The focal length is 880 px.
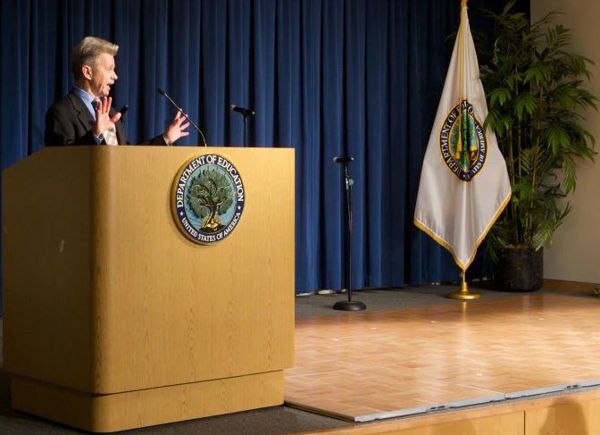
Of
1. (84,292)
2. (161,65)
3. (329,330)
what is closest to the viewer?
(84,292)

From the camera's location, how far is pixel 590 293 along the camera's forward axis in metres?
6.67

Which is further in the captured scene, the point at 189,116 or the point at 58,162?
the point at 189,116

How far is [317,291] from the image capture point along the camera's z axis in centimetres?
656

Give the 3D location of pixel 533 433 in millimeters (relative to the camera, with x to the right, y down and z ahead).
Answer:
(778, 720, 2921)

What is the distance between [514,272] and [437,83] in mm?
1720

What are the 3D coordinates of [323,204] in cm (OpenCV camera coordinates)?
(18, -9, 660)

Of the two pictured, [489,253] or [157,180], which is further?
[489,253]

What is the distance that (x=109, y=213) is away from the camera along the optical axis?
8.27 feet

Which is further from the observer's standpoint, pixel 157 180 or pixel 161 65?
pixel 161 65

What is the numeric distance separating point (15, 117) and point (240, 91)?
158cm

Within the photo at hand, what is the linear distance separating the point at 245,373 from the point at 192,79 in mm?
3501

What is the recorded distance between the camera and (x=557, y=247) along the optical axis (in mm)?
7071

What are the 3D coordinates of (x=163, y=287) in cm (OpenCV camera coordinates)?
(-40, 21, 261)

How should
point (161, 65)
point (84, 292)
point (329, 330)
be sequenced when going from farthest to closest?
point (161, 65) → point (329, 330) → point (84, 292)

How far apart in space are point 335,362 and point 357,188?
3.15 m

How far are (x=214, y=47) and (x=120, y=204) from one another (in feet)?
12.0

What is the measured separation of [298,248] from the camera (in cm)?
641

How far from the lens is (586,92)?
656cm

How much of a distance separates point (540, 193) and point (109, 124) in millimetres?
4854

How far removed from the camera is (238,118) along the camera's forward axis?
6120 millimetres

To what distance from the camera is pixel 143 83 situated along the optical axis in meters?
5.78

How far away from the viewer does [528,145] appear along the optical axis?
6.76 m
